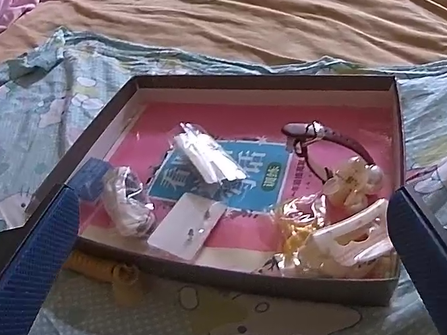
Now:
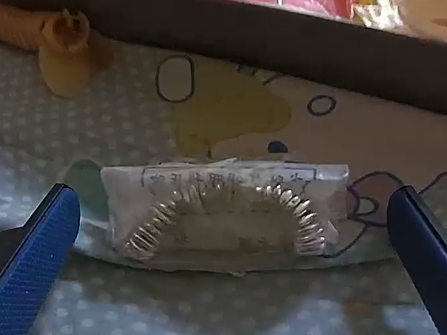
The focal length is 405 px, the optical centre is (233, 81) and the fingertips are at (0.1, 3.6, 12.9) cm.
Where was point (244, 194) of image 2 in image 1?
out of view
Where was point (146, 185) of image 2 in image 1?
out of view
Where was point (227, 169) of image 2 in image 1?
out of view
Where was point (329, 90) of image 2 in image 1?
[266, 299]
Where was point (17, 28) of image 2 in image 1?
[95, 270]
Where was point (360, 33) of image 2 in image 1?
[275, 278]
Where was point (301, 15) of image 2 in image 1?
[247, 273]
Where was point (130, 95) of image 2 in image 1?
[166, 306]
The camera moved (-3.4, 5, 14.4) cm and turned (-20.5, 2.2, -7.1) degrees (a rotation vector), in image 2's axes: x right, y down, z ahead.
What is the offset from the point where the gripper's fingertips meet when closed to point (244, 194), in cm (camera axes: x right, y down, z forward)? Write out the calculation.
Match in image 1: out of view, so can't triangulate
Depth ≈ 10.4 cm
Right of the camera = (x − centre x) × depth ÷ focal length = (244 − 233) × 10.4 ÷ 405 = 0.3 cm
Down from the camera = (y − centre y) × depth ÷ focal length = (194 − 81) × 10.4 ÷ 405 = 2.9 cm
Offset = (right, down, depth) − fingertips = (0.3, 2.9, 10.4) − (0.1, 3.6, 12.9) = (0.2, -0.7, -2.5) cm
Is that point where the fingertips would close? maybe
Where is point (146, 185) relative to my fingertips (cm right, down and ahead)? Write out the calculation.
Match in image 1: out of view, so can't triangulate
Depth ≈ 11.0 cm
Right of the camera = (x − centre x) × depth ÷ focal length = (146 − 233) × 11.0 ÷ 405 = -2.4 cm
Down from the camera = (y − centre y) × depth ÷ focal length = (185 − 81) × 11.0 ÷ 405 = 2.8 cm
Offset = (right, down, depth) − fingertips = (-2.4, 2.8, 11.0) − (0.1, 3.6, 12.9) = (-2.5, -0.8, -1.9) cm
Is that point where the fingertips would close? maybe
